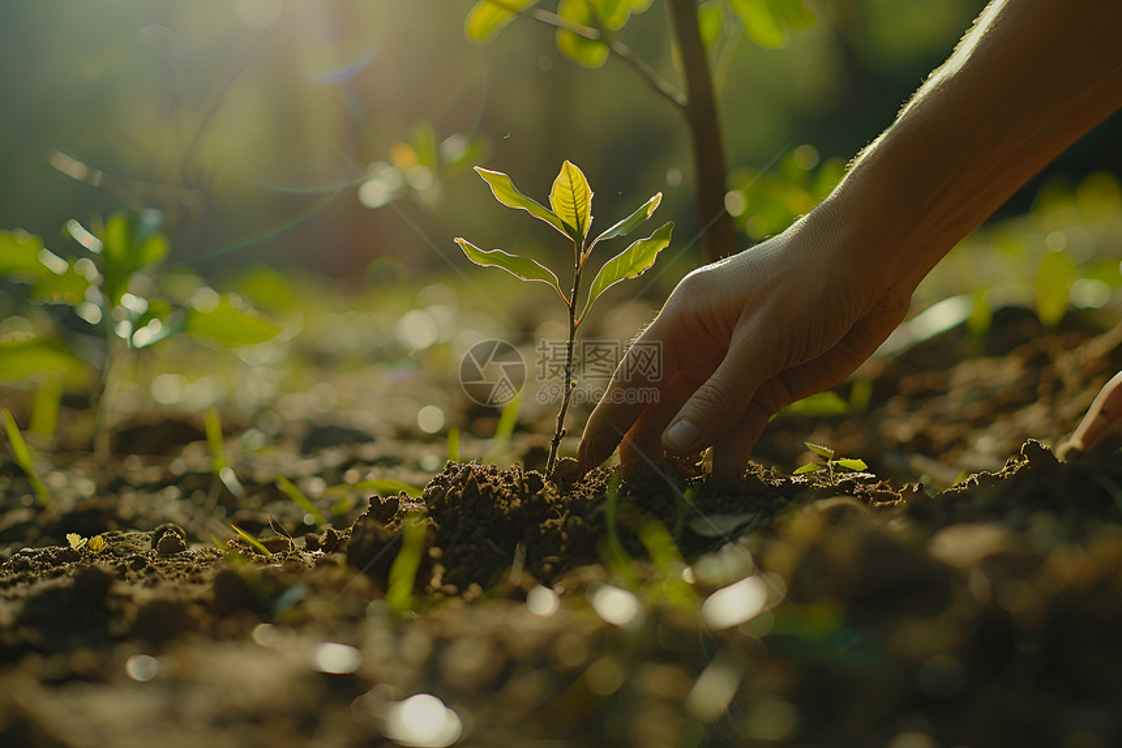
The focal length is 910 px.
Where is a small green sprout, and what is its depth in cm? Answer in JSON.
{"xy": [576, 231], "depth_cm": 42.7}
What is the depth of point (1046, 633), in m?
0.26
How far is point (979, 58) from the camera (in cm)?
42.2
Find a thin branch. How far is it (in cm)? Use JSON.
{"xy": [613, 50], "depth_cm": 53.7}
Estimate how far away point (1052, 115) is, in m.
0.43
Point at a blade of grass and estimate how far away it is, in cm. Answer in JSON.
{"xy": [406, 567], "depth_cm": 36.0}
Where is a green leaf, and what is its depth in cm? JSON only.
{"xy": [512, 265], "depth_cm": 41.6}
